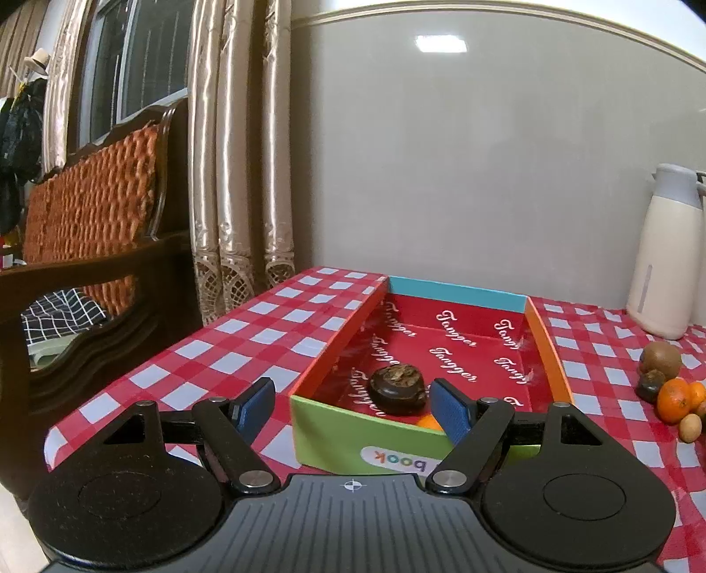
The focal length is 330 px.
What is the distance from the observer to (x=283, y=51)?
0.48 metres

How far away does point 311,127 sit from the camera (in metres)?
0.59

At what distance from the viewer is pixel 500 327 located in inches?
13.77

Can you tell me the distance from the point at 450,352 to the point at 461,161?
0.36 meters

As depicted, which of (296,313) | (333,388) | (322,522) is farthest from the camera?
(296,313)

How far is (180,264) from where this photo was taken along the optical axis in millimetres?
645

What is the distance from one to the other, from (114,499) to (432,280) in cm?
60.3

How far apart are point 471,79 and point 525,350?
465mm

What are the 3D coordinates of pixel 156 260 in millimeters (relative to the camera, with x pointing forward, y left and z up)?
(586, 404, 88)

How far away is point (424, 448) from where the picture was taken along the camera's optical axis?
0.15 m

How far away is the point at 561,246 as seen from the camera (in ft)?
1.61

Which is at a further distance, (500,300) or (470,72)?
(470,72)

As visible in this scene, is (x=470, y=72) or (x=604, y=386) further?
(x=470, y=72)

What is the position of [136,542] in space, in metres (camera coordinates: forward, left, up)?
(0.035, 0.037, -0.040)

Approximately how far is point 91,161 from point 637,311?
4.685ft

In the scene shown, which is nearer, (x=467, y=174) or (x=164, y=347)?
(x=467, y=174)

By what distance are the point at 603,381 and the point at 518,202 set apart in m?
0.35

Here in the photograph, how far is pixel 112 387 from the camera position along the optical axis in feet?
0.80

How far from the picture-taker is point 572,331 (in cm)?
37.5

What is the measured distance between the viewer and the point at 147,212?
60.6cm

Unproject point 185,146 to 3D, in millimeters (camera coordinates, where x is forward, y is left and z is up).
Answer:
(596, 369, 345)

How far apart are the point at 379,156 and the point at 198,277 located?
42.1 cm

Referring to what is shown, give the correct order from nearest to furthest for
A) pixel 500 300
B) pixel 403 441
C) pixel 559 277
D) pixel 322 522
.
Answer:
pixel 322 522, pixel 403 441, pixel 500 300, pixel 559 277
